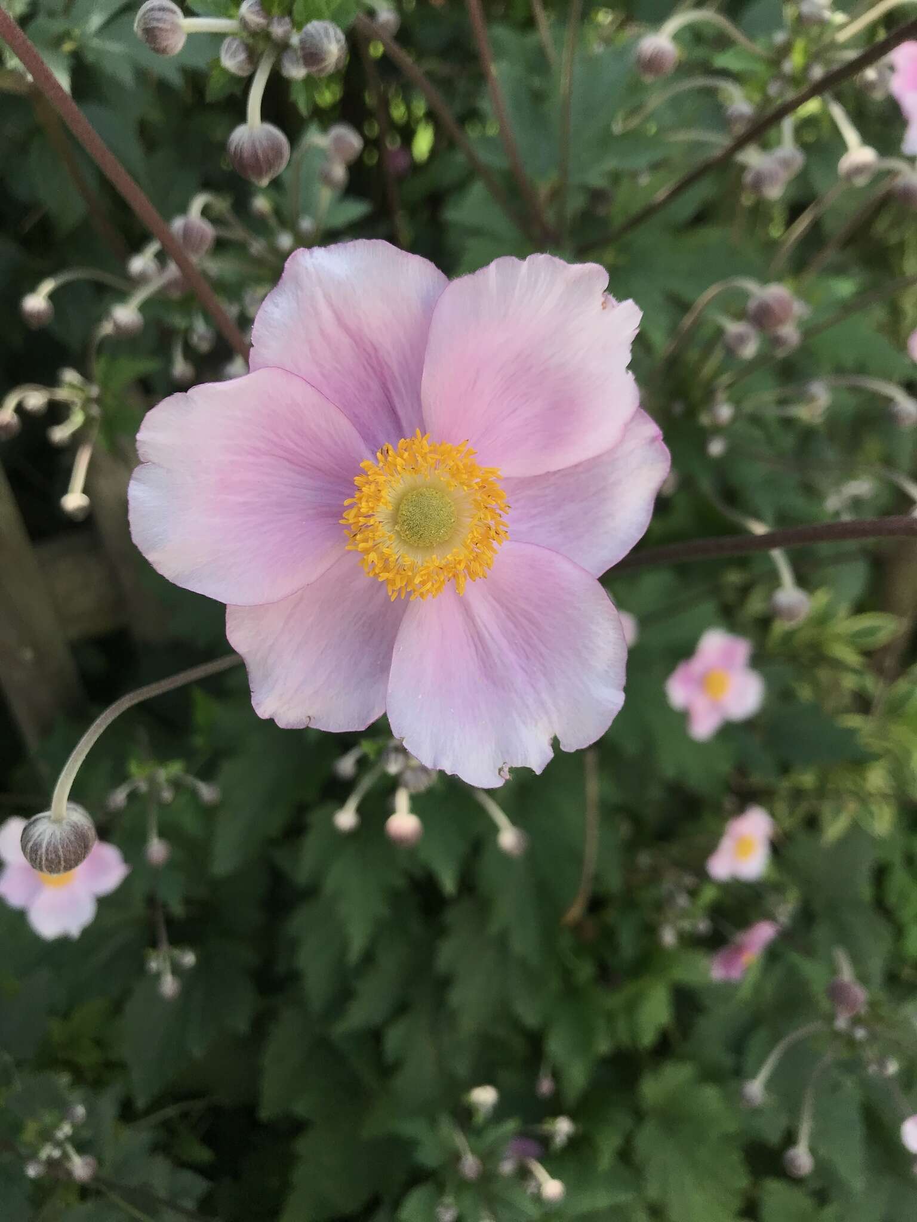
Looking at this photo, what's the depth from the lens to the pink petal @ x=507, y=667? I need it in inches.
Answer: 5.8
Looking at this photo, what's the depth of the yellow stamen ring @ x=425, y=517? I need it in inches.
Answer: 5.9
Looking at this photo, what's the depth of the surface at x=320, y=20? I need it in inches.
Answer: 5.1
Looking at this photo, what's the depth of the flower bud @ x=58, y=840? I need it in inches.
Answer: 5.2
